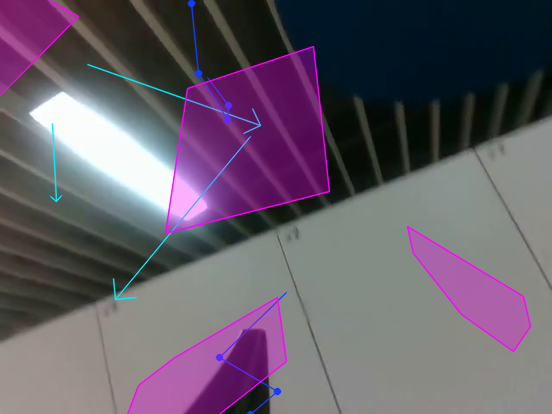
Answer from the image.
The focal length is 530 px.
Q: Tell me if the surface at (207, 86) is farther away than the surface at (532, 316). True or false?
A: true
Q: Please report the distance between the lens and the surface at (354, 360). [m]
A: 0.93 meters
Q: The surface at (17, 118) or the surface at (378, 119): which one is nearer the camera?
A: the surface at (17, 118)
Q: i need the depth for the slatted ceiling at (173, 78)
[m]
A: 2.59 meters
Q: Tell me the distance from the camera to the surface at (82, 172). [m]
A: 2.93 meters
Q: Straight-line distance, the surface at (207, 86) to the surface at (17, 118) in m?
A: 0.83 meters
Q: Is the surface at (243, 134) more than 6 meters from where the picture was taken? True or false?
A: false
